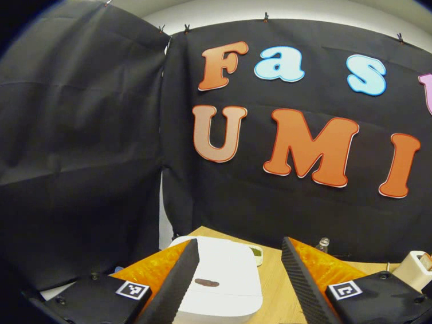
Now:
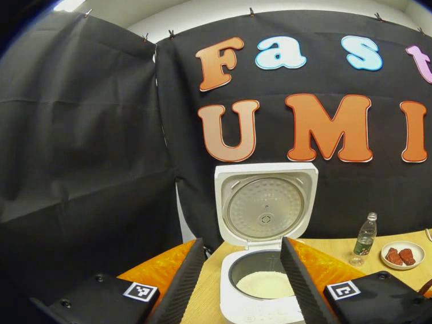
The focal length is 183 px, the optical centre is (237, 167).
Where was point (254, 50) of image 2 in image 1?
[256, 57]
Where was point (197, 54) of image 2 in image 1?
[204, 53]
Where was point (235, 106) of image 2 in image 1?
[225, 110]
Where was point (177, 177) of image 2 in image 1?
[164, 166]
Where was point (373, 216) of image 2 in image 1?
[325, 242]
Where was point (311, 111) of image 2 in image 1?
[294, 128]
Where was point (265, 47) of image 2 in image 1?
[268, 55]
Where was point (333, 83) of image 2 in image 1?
[324, 103]
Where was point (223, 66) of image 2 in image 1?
[223, 68]
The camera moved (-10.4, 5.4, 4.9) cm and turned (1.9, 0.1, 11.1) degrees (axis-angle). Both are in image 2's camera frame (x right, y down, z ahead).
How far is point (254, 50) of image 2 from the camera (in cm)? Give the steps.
In image 1: (256, 57)
Lens distortion: too large to triangulate
Depth by eye: about 73.6 cm
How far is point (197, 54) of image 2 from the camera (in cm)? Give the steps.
In image 1: (204, 53)
Lens distortion: too large to triangulate
Depth by eye: about 87.6 cm
